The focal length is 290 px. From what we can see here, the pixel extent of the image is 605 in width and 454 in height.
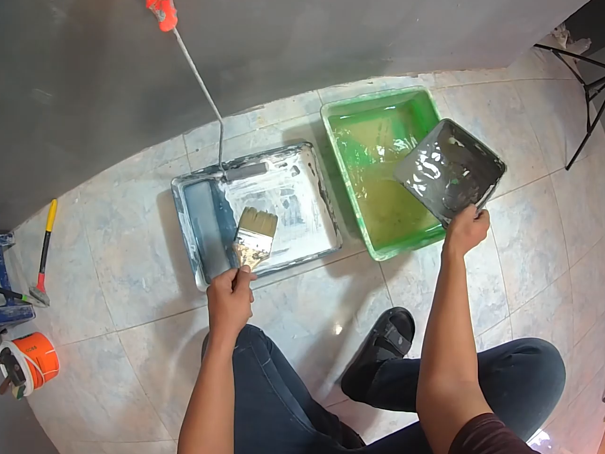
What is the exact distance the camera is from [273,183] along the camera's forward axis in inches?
27.49

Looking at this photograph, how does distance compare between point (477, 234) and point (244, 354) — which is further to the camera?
point (244, 354)

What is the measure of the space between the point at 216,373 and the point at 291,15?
24.25 inches

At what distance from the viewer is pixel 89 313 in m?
0.679

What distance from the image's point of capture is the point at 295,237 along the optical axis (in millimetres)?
691

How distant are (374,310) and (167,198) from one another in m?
0.622

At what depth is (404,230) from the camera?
0.710 m

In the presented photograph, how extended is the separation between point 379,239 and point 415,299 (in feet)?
0.657

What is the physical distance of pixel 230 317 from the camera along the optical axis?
437 millimetres

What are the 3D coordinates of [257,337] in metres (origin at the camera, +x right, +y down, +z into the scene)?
(-0.100, 0.240, 0.593)

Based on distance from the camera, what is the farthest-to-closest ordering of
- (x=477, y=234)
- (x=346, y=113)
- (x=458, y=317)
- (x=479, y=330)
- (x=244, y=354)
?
(x=479, y=330) → (x=346, y=113) → (x=244, y=354) → (x=477, y=234) → (x=458, y=317)

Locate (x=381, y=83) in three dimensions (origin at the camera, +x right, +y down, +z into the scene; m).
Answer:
(0.228, -0.424, 0.753)

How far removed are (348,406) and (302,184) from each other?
62.9 centimetres

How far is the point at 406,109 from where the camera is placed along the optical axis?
74.2 cm

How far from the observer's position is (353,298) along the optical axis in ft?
2.363

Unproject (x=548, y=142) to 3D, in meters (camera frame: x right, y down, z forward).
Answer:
(0.952, -0.332, 0.783)

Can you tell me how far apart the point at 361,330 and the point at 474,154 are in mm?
527

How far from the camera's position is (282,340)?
2.336ft

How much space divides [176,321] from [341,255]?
47.6 cm

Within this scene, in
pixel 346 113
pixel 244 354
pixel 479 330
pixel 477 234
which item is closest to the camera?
pixel 477 234

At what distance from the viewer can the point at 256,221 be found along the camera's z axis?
1.828ft

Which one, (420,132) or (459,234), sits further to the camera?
(420,132)

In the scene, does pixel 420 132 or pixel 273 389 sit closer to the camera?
pixel 273 389
